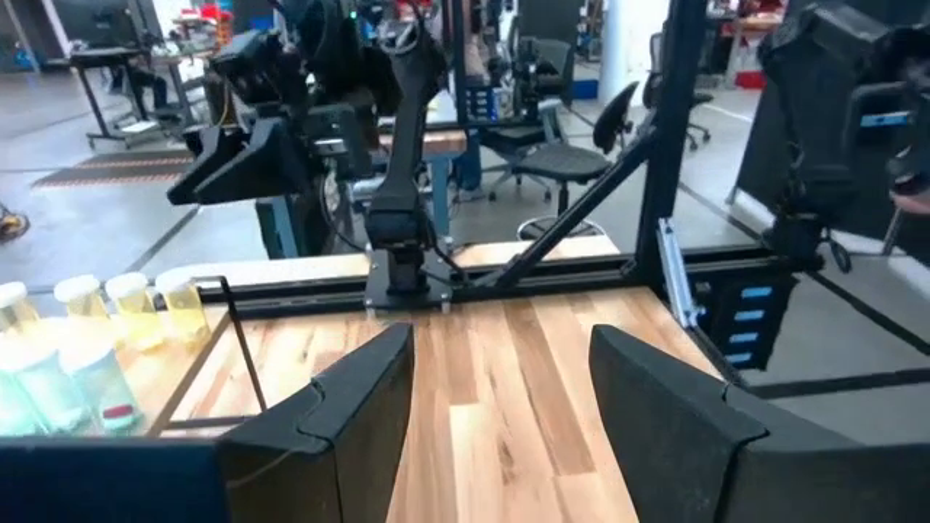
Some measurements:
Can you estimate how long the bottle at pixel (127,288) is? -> 6.6 centimetres
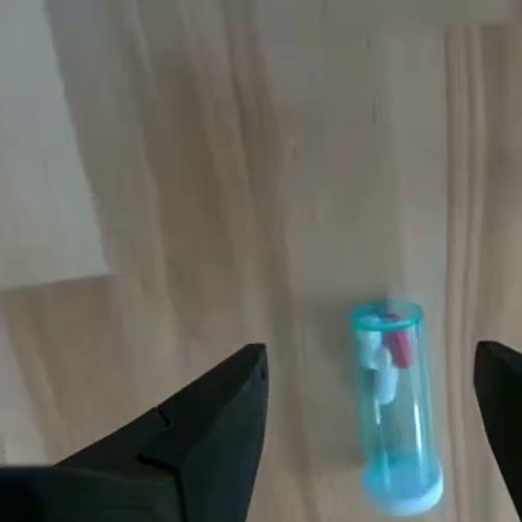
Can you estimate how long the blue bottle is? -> 7.5 centimetres
